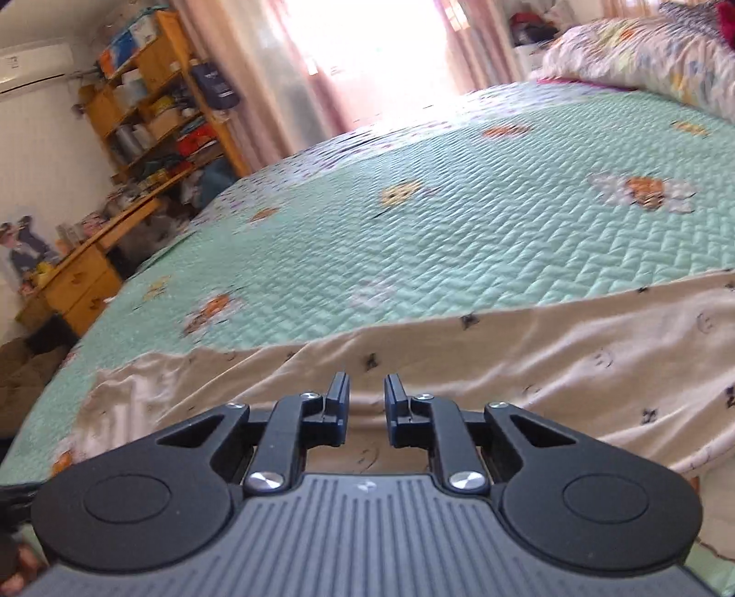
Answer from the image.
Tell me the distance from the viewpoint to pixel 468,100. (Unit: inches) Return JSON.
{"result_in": 45.8}
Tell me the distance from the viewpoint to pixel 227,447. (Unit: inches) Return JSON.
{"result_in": 2.7}
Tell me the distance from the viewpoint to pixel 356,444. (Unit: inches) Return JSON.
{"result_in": 7.3}
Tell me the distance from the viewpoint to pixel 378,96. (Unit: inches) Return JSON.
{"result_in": 85.5}
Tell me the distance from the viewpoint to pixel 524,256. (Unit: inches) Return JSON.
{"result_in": 10.8}
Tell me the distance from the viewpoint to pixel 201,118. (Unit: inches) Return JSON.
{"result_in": 75.5}
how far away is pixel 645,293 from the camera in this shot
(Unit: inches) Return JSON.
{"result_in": 6.8}
